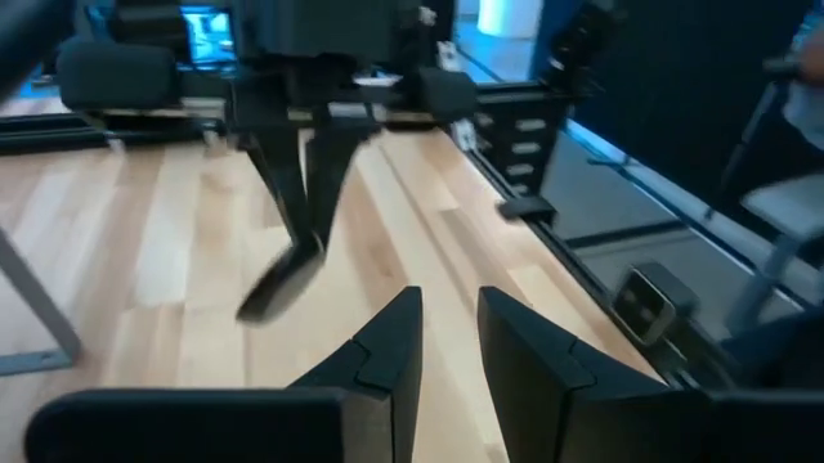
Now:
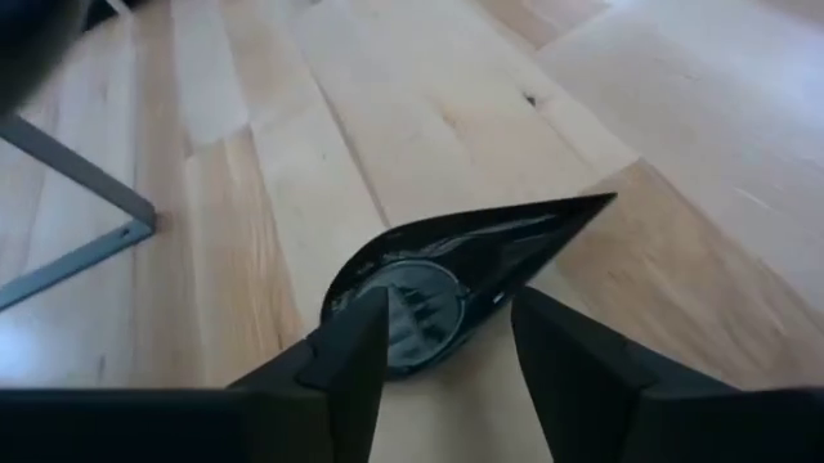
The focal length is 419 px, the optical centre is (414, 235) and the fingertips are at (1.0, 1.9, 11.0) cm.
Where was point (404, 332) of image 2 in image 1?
out of view
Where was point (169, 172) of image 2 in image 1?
[105, 318]
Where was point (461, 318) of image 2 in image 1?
out of view
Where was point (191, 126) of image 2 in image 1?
[138, 284]
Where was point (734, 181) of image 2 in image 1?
out of view
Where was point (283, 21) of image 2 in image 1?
[240, 229]
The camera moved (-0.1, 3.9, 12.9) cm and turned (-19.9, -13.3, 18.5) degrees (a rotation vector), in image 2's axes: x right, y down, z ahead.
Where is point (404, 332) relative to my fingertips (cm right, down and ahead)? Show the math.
Same point in image 1: out of view, so can't triangulate
Estimated depth: about 12.8 cm
Right of the camera = (x - centre x) * depth / focal length = (404 - 414) * 12.8 / 419 = -0.3 cm
Down from the camera = (y - centre y) * depth / focal length = (332 - 235) * 12.8 / 419 = 3.0 cm
Offset = (right, down, depth) - fingertips = (-0.3, 3.0, 12.8) - (1.0, 1.9, 11.0) = (-1.3, 1.1, 1.8) cm
Between the fingers? maybe
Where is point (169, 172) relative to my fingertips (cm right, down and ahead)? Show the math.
Same point in image 1: (105, 318)
Lens distortion: small
With the camera's turn undone = (105, 318) rotated by (19.9, 13.3, -18.5) degrees = (256, 237)
Parallax in x = 256 - 169 = 87 px
Pixels from centre = 256 - 414 = -158 px
Depth = (focal length * move right - pixels from centre * move ahead) / parallax = (419 * (-0.1) - (-158) * 12.9) / 87 = (-41.9 - (-2038.2)) / 87 = 1996.3 / 87 = 22.9 cm
Right of the camera: about -13.5 cm
Down from the camera: about -3.5 cm
Offset = (right, down, depth) - fingertips = (-13.5, -3.5, 22.9) - (1.0, 1.9, 11.0) = (-14.5, -5.4, 11.9) cm
Between the fingers? no
